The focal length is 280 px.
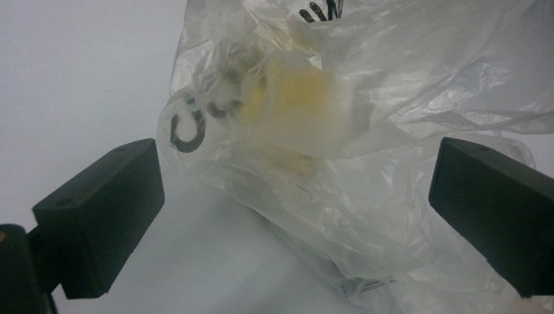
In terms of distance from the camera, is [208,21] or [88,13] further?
[88,13]

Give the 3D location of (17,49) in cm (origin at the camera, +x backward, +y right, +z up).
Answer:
(-22.4, -20.6, 8.6)

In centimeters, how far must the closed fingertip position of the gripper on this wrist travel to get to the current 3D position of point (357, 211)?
3.7

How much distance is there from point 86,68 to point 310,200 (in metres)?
0.214

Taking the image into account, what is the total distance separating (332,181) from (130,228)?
9.1 cm

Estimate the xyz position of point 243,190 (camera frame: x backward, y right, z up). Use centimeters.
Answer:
(-12.7, -1.5, -1.5)

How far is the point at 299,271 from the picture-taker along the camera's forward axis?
0.151 meters

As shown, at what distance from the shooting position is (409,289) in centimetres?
13.7

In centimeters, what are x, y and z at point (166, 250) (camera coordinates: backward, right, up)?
(-14.5, -5.7, -4.8)

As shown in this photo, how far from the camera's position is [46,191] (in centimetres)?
15.4

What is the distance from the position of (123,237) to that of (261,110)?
0.069 meters

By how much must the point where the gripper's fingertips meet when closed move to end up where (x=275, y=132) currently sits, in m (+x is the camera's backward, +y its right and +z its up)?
(-0.007, -0.011, 0.012)

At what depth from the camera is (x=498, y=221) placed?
69 millimetres

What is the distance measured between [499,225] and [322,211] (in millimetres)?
61

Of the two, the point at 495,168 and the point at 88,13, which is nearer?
the point at 495,168

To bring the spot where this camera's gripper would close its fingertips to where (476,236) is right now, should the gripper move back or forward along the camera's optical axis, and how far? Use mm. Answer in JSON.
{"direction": "back", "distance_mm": 36}

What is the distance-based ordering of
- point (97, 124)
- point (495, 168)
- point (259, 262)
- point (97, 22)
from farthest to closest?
point (97, 22), point (97, 124), point (259, 262), point (495, 168)

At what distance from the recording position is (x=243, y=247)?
15.3 cm

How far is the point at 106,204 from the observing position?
65 mm

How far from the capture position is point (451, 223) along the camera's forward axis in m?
0.084

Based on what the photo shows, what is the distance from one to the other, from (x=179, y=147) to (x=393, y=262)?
0.108 m

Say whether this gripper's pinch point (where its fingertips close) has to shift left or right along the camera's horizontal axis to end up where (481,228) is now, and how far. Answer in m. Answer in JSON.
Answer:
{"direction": "right", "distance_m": 0.044}

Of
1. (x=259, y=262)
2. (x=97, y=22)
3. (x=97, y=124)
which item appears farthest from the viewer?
(x=97, y=22)

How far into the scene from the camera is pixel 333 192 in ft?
0.428

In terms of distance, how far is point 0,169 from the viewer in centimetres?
15.8

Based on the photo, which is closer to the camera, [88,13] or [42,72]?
[42,72]
